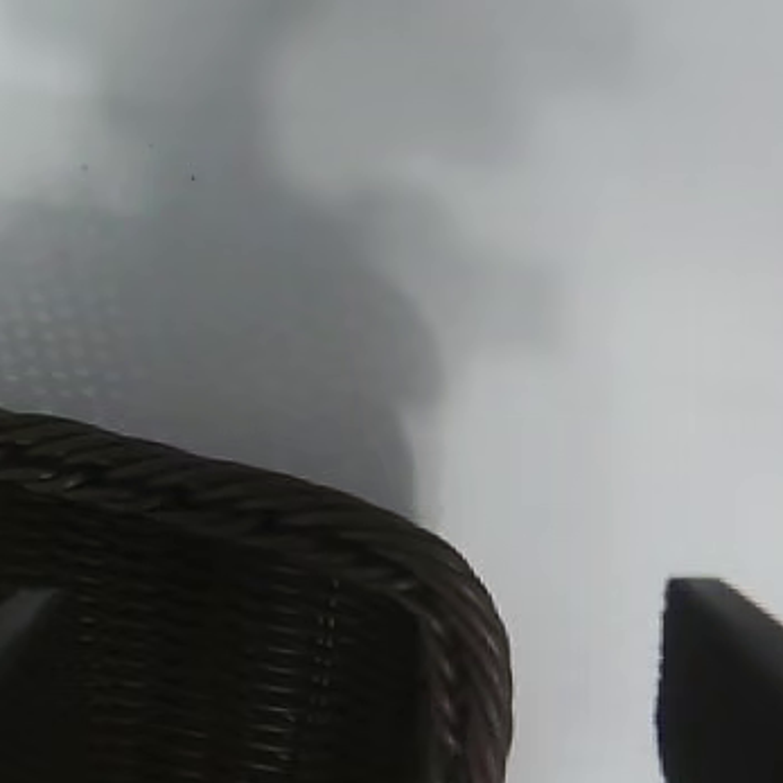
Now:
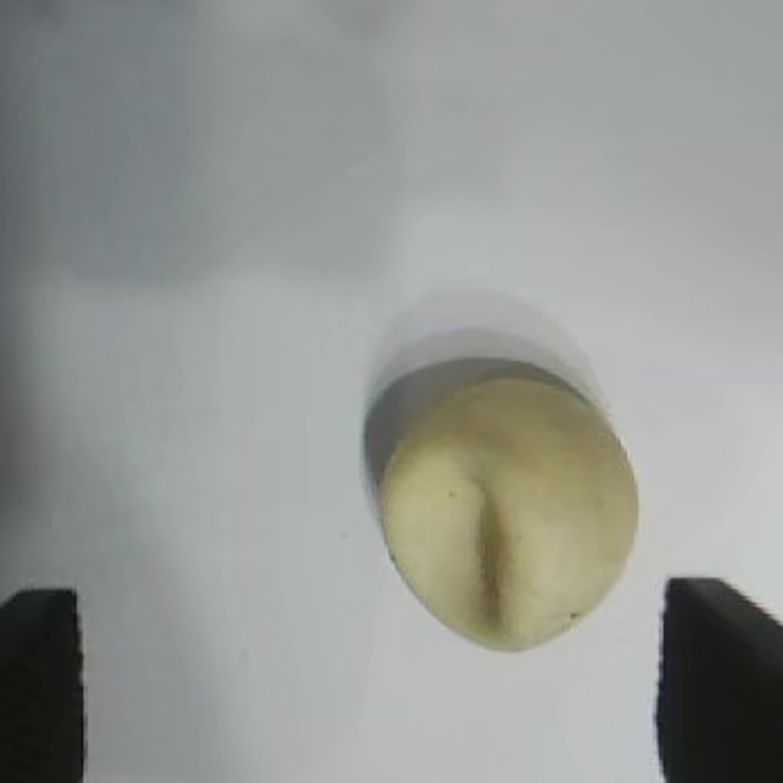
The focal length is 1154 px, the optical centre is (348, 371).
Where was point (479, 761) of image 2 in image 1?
out of view
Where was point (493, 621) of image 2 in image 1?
out of view
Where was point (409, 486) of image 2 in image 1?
out of view
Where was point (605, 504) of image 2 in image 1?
out of view
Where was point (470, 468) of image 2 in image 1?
out of view
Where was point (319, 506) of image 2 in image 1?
out of view
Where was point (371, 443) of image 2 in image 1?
out of view
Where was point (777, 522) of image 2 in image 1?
out of view
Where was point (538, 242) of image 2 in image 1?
out of view
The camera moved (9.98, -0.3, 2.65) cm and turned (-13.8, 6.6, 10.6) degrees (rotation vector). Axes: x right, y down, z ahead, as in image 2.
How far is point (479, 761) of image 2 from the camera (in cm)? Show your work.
Match in image 1: out of view, so can't triangulate
Depth by eye ≈ 29.7 cm
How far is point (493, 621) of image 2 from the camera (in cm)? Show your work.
Match in image 1: out of view, so can't triangulate
Depth by eye ≈ 25.1 cm
